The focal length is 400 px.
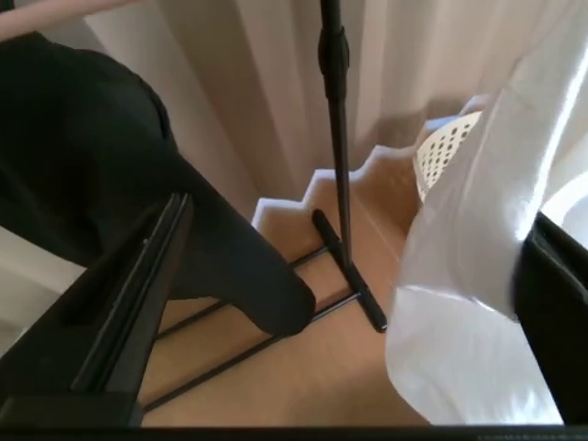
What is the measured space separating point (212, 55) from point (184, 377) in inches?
33.84

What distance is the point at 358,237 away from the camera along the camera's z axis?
1223 millimetres

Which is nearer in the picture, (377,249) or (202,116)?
(202,116)

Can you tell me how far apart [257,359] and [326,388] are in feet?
0.676

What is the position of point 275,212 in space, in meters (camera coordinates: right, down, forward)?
(-0.059, -0.027, 1.284)

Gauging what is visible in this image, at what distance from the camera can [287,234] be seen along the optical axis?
1.250m

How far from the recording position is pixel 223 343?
114.0cm

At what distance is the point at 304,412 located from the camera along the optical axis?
1.020 metres

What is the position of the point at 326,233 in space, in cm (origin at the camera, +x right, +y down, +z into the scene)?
(10.1, 3.8, 121.8)

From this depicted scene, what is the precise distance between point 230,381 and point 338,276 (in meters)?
0.422

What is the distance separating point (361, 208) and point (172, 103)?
0.714 meters

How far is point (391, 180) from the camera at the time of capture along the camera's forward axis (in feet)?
4.242

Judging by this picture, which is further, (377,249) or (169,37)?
(377,249)

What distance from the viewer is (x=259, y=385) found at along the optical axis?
1.074 meters

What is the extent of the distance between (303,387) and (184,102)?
2.517 ft

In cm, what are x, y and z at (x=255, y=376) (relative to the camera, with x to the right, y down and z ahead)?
(-10.4, 42.8, 108.6)

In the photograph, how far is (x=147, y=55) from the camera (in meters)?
0.637

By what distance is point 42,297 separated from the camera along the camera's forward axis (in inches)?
40.10

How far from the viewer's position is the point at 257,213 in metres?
1.275

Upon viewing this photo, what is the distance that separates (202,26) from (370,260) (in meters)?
0.789
